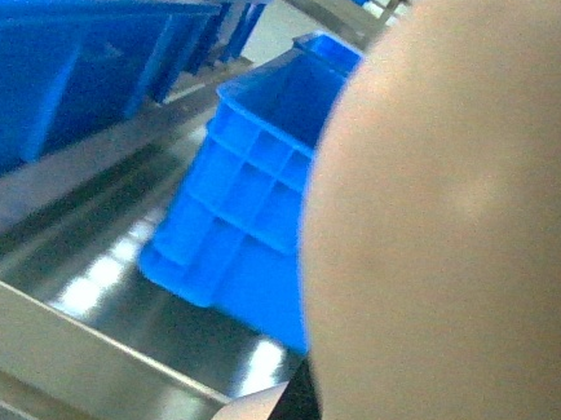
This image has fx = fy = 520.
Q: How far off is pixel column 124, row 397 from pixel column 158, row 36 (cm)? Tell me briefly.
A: About 38.6 cm apart.
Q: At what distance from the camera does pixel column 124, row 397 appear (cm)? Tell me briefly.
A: Roughly 35.0 cm from the viewpoint.
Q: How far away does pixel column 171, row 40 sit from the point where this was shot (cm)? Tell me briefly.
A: Somewhere near 63.3 cm.
